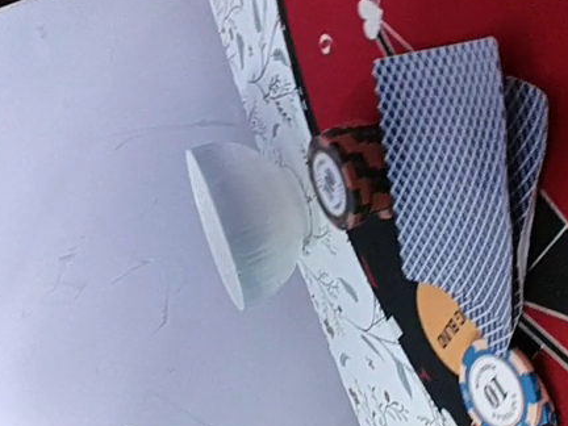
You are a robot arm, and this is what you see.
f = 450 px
### For this image, determine the depth of the point at (x=476, y=44).
Looks like 10.3 centimetres.

### For this image, determine the depth of the point at (x=112, y=83).
Looks like 42.8 centimetres.

### For this image, determine the depth of the point at (x=51, y=37).
Looks like 41.9 centimetres.

### For this image, determine the depth of the point at (x=544, y=46).
Looks like 9.1 centimetres.

### For this image, determine the depth of the point at (x=480, y=272).
Looks like 13.3 centimetres.

